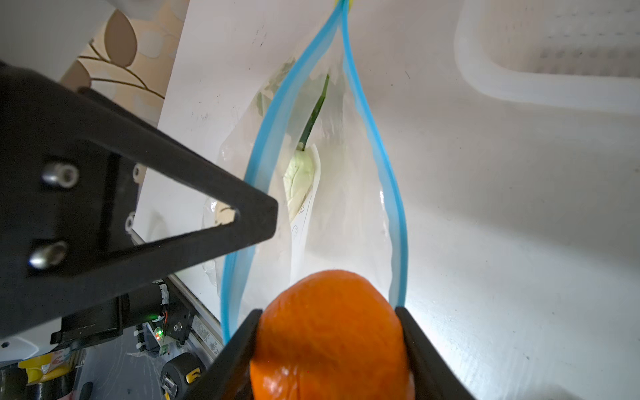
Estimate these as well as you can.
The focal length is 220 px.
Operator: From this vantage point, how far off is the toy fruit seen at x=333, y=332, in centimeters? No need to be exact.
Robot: 7 centimeters
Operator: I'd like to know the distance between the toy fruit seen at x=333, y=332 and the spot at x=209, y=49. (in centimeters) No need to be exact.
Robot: 58 centimeters
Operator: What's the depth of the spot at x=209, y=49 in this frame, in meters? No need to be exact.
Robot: 0.47 meters
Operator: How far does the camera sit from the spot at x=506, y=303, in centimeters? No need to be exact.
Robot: 18 centimeters
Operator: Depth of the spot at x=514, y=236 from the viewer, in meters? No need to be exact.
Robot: 0.18 meters
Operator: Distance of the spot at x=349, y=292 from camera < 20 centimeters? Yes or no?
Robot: yes
